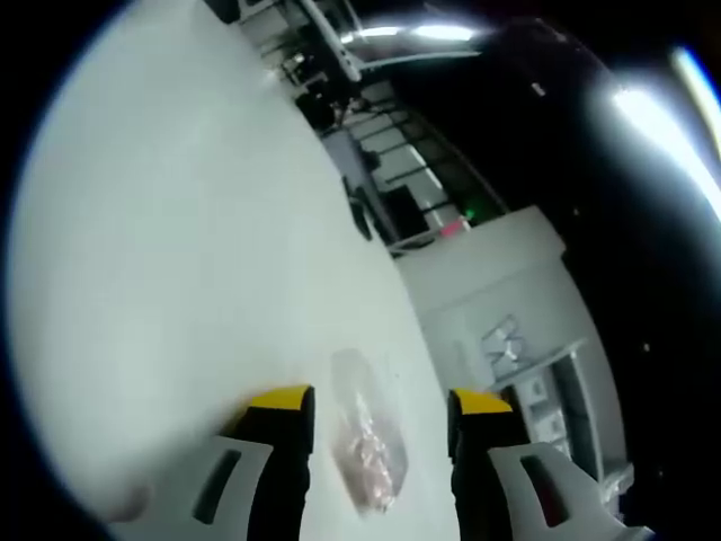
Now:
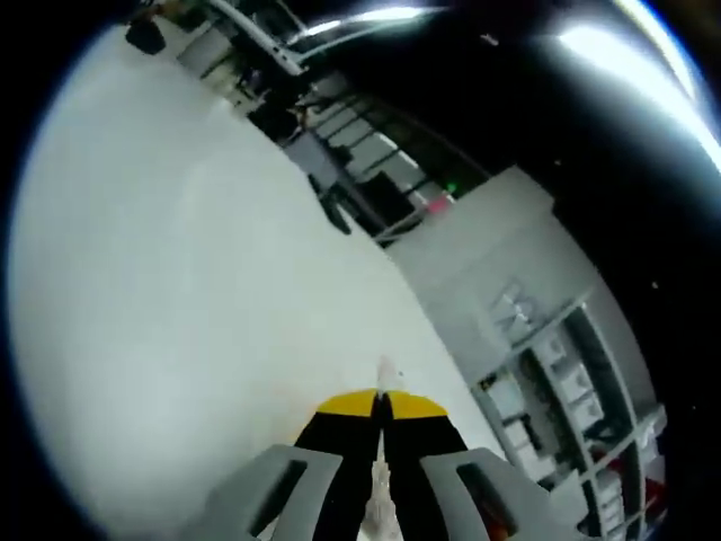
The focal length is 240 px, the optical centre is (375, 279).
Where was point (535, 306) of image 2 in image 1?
[525, 346]
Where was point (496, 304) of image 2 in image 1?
[488, 337]
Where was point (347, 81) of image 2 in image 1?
[393, 91]
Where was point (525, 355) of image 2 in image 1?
[506, 392]
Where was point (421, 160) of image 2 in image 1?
[446, 182]
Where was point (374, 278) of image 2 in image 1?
[383, 287]
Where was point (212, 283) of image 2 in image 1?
[264, 259]
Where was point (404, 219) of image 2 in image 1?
[418, 235]
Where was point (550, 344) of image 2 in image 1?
[533, 385]
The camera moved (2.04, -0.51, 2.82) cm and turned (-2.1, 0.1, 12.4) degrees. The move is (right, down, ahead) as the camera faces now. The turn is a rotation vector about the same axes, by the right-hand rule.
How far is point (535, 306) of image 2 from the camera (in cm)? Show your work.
In image 1: (525, 346)
Lens distortion: too large to triangulate
Depth by eye ≈ 211.3 cm
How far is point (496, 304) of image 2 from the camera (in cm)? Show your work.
In image 1: (488, 337)
Lens distortion: too large to triangulate
Depth by eye ≈ 228.8 cm
